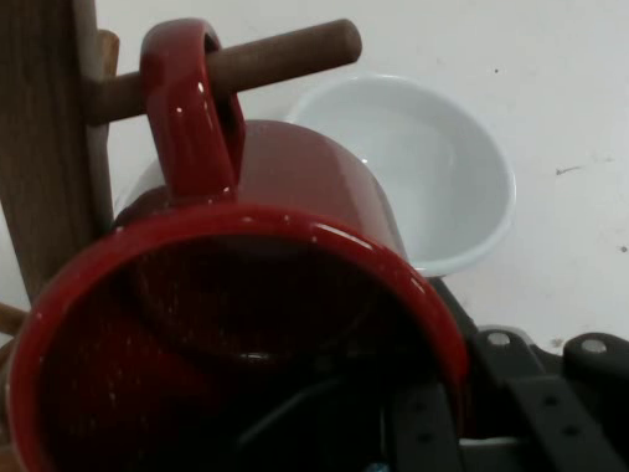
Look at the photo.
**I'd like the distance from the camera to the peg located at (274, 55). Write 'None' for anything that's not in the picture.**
15.3 centimeters

